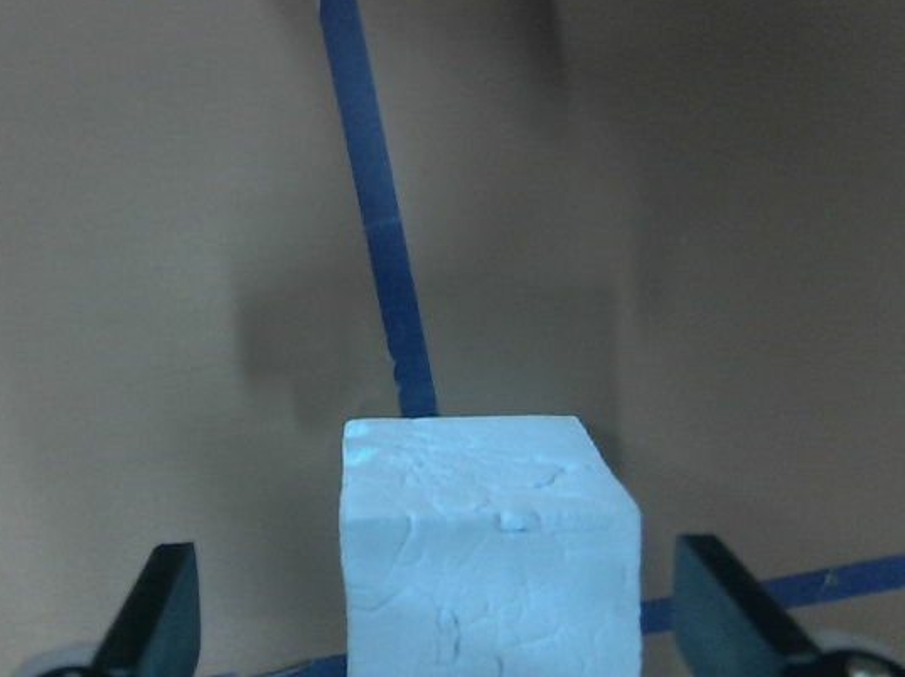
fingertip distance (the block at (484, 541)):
16 mm
